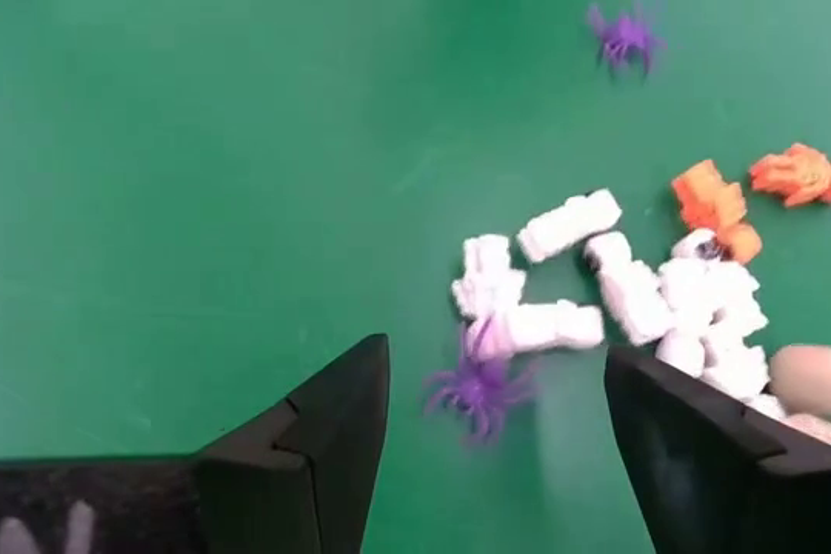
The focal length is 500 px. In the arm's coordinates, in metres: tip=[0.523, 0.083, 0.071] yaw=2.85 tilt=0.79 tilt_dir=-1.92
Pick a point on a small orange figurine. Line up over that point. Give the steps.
Small orange figurine: pixel (796, 174)
Spot straight below the gripper: (476, 400)
Offset right in the image ≈ 0.117 m
Offset up in the image ≈ 0.080 m
Image right, in the arm's axes = (cos(yaw), sin(yaw)) = (cos(2.85), sin(2.85)) = (-0.958, 0.287)
Image up, in the arm's axes = (-sin(yaw), cos(yaw)) = (-0.287, -0.958)
Move = offset right · image right + offset up · image up = 0.117 · (-0.958, 0.287) + 0.080 · (-0.287, -0.958) = (-0.135, -0.043) m
Goal = tip + move = (0.523, 0.083) + (-0.135, -0.043) = (0.388, 0.040) m
Distance to move = √((-0.135)² + (-0.043)²) = 0.142 m
Lined up before moving (within 0.02 m)? 0.142 ≥ 0.02, so no
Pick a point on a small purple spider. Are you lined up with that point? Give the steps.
Small purple spider: pixel (625, 37)
Spot straight below the gripper: (476, 400)
Offset right in the image ≈ 0.064 m
Offset up in the image ≈ 0.146 m
Image right, in the arm's axes = (cos(yaw), sin(yaw)) = (cos(2.85), sin(2.85)) = (-0.958, 0.287)
Image up, in the arm's axes = (-sin(yaw), cos(yaw)) = (-0.287, -0.958)
Move = offset right · image right + offset up · image up = 0.064 · (-0.958, 0.287) + 0.146 · (-0.287, -0.958) = (-0.103, -0.121) m
Goal = tip + move = (0.523, 0.083) + (-0.103, -0.121) = (0.420, -0.038) m
Distance to move = √((-0.103)² + (-0.121)²) = 0.159 m
Lined up (within 0.02 m)? 0.159 ≥ 0.02, so no
